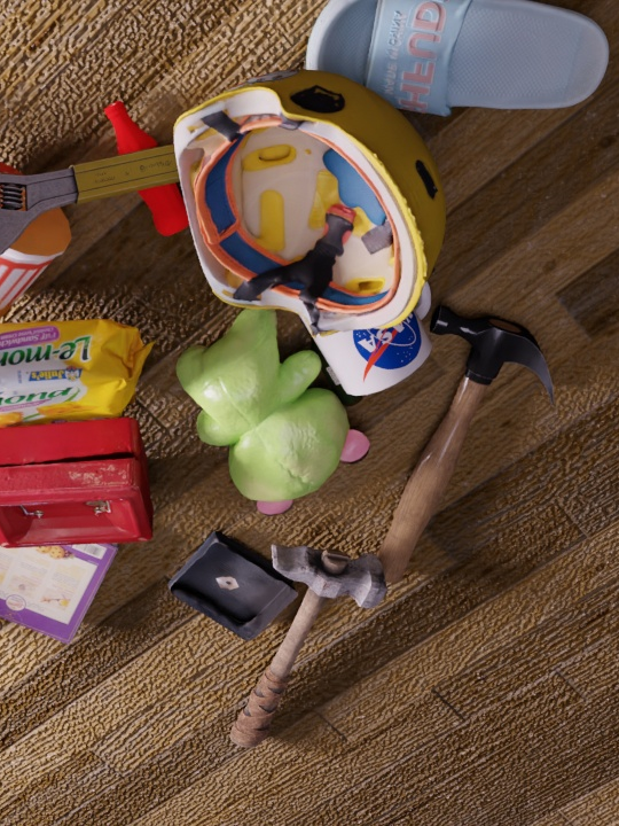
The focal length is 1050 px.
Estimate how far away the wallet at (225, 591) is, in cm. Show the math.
Endpoints: (192, 554), (272, 622)
Actual span: about 11.2 cm
Span in pixels = sqrt((272 - 192)^2 + (622 - 554)^2) = 105 px
Depth = focal length * actual span / span in pixels = 1050 * 11.2 / 105 = 112.0 cm
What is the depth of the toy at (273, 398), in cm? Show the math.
Endpoints: (216, 341), (320, 488)
Actual span: about 17.0 cm
Span in pixels = sqrt((320 - 216)^2 + (488 - 341)^2) = 180 px
Depth = focal length * actual span / span in pixels = 1050 * 17.0 / 180 = 99.2 cm
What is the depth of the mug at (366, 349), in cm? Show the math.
Endpoints: (315, 345), (431, 292)
Actual span: about 11.5 cm
Span in pixels = sqrt((431 - 315)^2 + (345 - 292)^2) = 128 px
Depth = focal length * actual span / span in pixels = 1050 * 11.5 / 128 = 94.3 cm
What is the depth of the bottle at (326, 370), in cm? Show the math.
Endpoints: (308, 346), (355, 405)
Actual span: about 7.1 cm
Span in pixels = sqrt((355 - 308)^2 + (405 - 346)^2) = 75 px
Depth = focal length * actual span / span in pixels = 1050 * 7.1 / 75 = 99.4 cm
